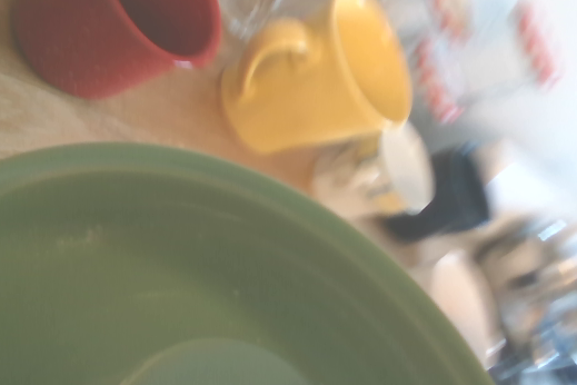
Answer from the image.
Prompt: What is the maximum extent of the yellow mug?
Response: 12.6cm

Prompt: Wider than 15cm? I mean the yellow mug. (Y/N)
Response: N

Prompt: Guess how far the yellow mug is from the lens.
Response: 40.2cm

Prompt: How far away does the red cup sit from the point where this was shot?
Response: 32.4cm

